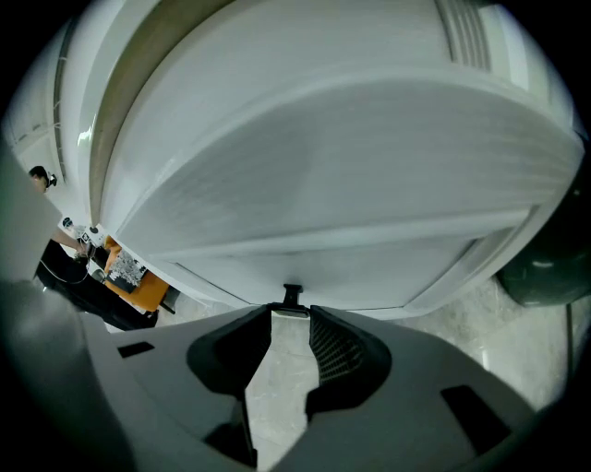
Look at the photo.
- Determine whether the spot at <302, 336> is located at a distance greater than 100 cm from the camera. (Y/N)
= N
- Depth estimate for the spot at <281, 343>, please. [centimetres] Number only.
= 51.8
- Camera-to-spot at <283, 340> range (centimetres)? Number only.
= 52.4
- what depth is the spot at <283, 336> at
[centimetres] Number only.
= 53.7
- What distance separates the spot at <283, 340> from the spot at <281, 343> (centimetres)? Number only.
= 1.7
